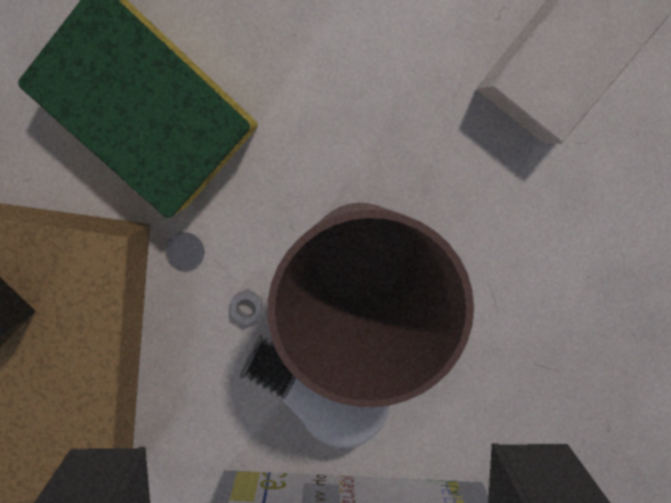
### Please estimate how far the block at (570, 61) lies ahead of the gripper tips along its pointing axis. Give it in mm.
213 mm

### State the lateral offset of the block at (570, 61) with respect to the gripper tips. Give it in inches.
4.5 in to the right

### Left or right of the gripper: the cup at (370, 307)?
Right

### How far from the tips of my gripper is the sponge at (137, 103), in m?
0.237 m

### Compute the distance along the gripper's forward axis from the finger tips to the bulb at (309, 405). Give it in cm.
20.4 cm

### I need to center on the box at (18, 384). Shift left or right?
Left

